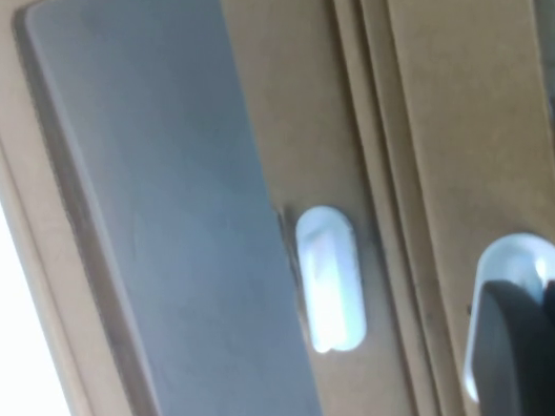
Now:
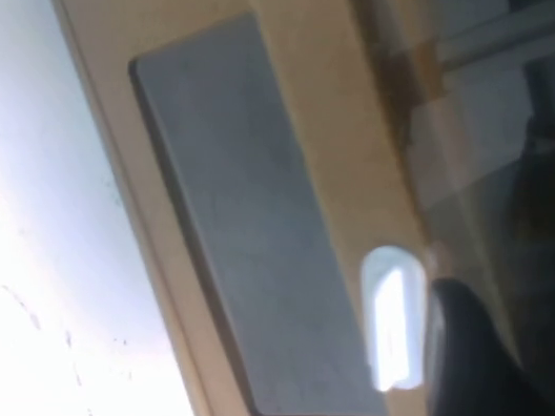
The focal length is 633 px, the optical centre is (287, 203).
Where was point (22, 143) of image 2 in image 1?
out of view
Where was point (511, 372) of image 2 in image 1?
on the gripper
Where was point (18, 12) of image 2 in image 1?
out of view
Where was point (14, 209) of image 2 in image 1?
out of view
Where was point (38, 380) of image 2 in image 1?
out of view
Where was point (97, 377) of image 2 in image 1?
out of view
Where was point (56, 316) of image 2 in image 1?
out of view
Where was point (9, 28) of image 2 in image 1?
out of view
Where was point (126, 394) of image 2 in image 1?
out of view
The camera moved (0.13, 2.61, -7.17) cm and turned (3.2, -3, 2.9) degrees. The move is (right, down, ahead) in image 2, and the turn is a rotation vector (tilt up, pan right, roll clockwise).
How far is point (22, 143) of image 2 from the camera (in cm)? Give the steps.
Same point in image 1: out of view, so can't triangulate
Estimated depth ≈ 27.1 cm
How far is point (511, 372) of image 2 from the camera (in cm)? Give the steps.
Same point in image 1: it moves with the camera, so can't triangulate
Estimated depth ≈ 8.2 cm
